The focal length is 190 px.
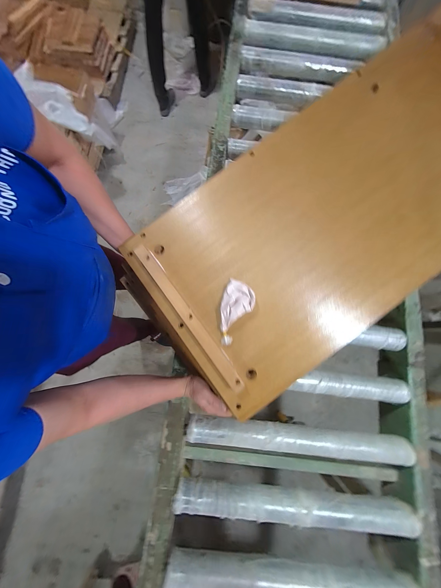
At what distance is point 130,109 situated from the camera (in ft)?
5.002

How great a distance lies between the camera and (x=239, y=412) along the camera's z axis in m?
0.327

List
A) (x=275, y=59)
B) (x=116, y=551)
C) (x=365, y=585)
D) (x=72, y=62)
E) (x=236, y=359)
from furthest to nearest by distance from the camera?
(x=72, y=62) > (x=116, y=551) > (x=275, y=59) > (x=365, y=585) > (x=236, y=359)

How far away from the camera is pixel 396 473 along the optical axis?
50.0cm

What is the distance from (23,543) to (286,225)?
198.8 centimetres

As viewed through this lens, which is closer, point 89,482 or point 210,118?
point 89,482

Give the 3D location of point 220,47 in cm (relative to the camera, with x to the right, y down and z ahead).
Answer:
(0.4, -214.0, 162.0)

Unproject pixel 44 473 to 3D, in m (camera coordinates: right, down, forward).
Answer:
(-0.999, 1.017, 1.061)

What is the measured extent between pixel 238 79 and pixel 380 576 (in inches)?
60.09

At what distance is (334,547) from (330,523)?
0.911 m

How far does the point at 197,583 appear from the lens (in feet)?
1.355

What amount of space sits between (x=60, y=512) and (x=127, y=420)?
564mm

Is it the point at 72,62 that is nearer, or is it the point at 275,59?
the point at 275,59

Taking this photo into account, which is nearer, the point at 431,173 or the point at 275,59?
the point at 431,173

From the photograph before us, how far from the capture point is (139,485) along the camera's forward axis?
1.055m

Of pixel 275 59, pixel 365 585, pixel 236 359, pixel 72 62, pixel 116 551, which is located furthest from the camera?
pixel 72 62

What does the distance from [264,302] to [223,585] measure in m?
0.644

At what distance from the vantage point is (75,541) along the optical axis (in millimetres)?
1006

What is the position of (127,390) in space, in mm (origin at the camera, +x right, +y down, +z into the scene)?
(-189, 194, 378)

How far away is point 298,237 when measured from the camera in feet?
1.160

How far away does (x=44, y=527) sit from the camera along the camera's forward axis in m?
1.025

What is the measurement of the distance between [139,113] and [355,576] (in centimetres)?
260.3

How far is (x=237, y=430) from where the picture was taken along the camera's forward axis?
1.568ft
